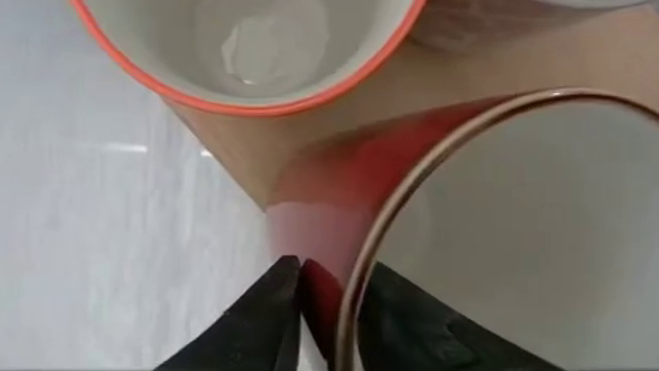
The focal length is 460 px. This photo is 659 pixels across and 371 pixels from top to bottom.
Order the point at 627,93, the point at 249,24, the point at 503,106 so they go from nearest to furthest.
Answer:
the point at 503,106 < the point at 249,24 < the point at 627,93

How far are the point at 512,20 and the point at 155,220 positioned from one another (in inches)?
11.44

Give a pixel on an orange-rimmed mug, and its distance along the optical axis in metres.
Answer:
[249,16], 0.200 metres

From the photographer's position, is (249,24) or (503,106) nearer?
(503,106)

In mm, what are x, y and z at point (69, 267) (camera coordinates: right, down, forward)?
(-204, 64, 341)

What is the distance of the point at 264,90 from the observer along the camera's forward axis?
203 millimetres

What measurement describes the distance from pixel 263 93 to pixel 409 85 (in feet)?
0.222

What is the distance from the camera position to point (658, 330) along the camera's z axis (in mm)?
137

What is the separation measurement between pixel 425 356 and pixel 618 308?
107 millimetres

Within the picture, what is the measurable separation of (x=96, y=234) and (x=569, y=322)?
0.321 meters

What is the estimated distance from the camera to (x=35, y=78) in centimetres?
32.8

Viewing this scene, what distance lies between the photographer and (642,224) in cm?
13.5

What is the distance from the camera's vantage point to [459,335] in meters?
0.067

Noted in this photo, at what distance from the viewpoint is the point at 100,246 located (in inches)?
13.49

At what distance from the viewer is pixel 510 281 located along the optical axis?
0.164 m

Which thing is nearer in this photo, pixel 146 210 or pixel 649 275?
pixel 649 275

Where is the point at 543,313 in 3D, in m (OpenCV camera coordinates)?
(0.071, 0.043, 0.156)

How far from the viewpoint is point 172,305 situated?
0.353m
